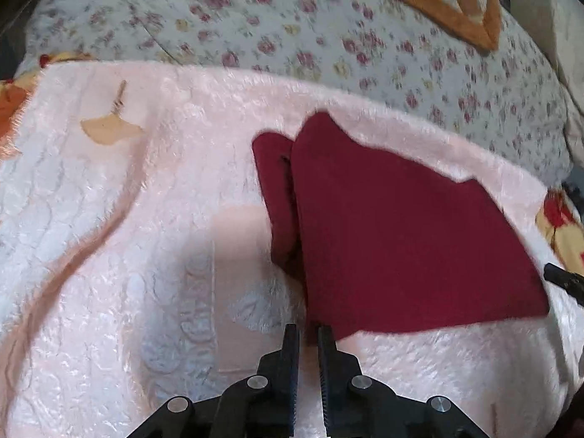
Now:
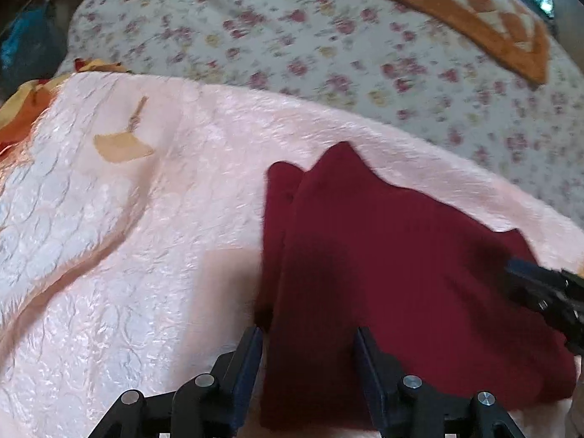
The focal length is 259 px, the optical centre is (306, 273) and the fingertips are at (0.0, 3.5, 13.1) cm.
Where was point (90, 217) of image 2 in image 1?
[92, 197]
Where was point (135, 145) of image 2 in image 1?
[123, 126]
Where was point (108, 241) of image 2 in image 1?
[114, 218]
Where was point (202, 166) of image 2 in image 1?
[188, 141]
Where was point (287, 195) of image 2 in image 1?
[277, 159]
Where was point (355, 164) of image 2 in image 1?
[333, 130]
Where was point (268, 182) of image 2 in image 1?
[258, 147]
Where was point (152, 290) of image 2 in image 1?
[171, 253]
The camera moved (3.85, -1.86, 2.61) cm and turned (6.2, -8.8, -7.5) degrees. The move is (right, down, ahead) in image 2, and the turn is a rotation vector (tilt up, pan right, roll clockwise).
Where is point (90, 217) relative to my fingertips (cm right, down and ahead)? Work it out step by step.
Match in image 1: (92, 197)
Lens distortion: too large to triangulate
Estimated depth: about 15.6 cm
Right of the camera: about -18.1 cm
Down from the camera: about -4.6 cm
From the fingertips = (right, down, depth) - fingertips = (-18.1, -4.6, 15.6) - (0.0, 3.5, 13.1) = (-18.1, -8.1, 2.5) cm
If I closed now, would that point be between the fingertips? no
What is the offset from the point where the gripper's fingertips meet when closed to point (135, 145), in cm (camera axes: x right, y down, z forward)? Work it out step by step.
Match in image 1: (123, 126)
Lens distortion: significant, but it mostly cancels in the depth
With the camera's turn undone = (123, 126) rotated by (-6.2, 8.8, 7.5) degrees = (200, 154)
Disparity in x = 200 - 135 = 65 px
Pixels from centre = 200 - 306 = -106 px
Depth = (focal length * move right - pixels from centre * move ahead) / disparity = (259 * 3.85 - (-106) * 2.61) / 65 = (997.15 - (-276.66)) / 65 = 1273.81 / 65 = 19.6 cm
Right of the camera: about -17.4 cm
Down from the camera: about -13.0 cm
From the fingertips = (right, down, depth) - fingertips = (-17.4, -13.0, 19.6) - (0.0, 3.5, 13.1) = (-17.4, -16.5, 6.5) cm
If I closed now, would that point be between the fingertips? no
